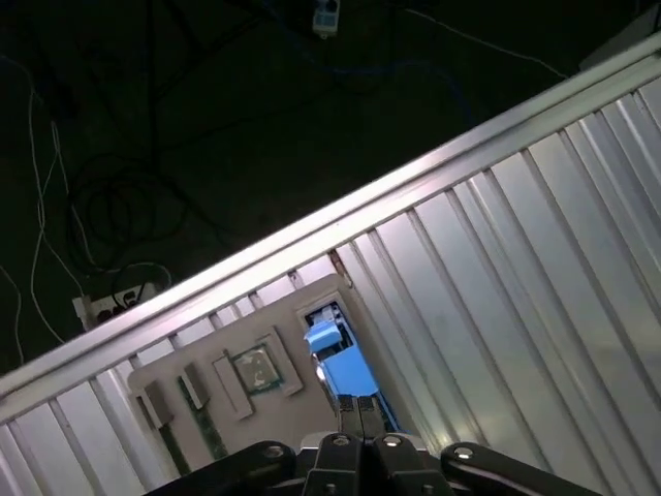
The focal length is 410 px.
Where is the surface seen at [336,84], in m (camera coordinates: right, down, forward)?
(0.016, -0.505, 1.215)

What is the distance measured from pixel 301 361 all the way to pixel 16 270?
4.078 ft

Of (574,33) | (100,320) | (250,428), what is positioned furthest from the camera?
(574,33)

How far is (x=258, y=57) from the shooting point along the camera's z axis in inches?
47.48

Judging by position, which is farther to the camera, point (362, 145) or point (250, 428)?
point (362, 145)

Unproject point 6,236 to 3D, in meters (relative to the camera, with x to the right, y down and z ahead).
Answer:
(-0.964, -0.051, 1.201)

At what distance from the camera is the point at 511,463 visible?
0.325 ft

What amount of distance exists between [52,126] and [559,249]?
1.378 meters

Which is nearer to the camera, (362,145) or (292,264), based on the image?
(292,264)

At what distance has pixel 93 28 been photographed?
1.193 m

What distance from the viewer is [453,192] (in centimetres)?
37.3

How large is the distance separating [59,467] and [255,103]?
1.060m

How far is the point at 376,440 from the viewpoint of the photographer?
0.111 m

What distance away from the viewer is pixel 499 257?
37.1 centimetres

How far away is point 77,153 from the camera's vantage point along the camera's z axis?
3.935ft

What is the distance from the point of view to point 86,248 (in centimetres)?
119.8

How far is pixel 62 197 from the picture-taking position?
120.0cm

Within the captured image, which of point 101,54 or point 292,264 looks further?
point 101,54

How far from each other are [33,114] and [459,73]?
1279 mm

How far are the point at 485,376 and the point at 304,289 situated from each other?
182 mm

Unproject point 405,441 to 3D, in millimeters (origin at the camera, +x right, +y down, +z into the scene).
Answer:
(20, 51, 109)

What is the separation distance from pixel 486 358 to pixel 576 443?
0.373 ft

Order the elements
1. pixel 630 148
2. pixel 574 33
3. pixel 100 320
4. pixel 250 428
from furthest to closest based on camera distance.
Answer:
1. pixel 574 33
2. pixel 100 320
3. pixel 630 148
4. pixel 250 428
